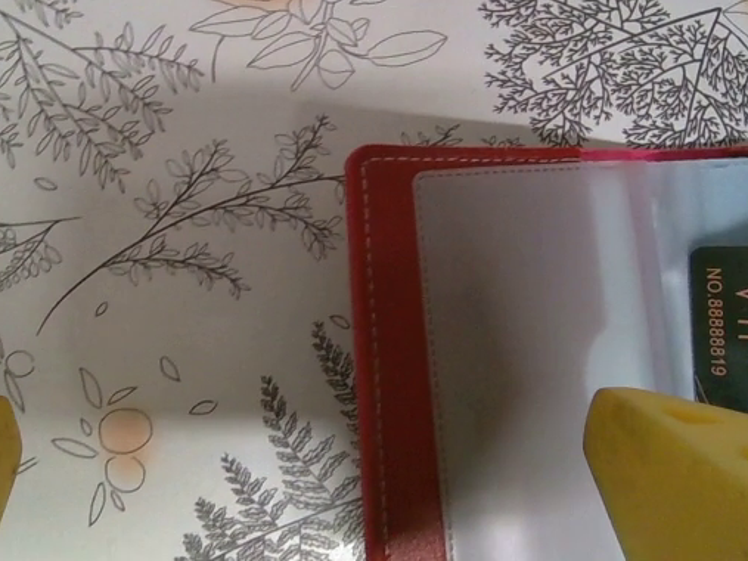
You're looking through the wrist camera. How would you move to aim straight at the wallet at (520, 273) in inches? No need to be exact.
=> right: 2 inches, up: 0 inches
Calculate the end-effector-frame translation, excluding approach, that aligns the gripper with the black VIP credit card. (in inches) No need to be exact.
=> right: 4 inches, up: 0 inches
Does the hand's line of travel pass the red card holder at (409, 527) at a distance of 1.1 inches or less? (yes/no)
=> no
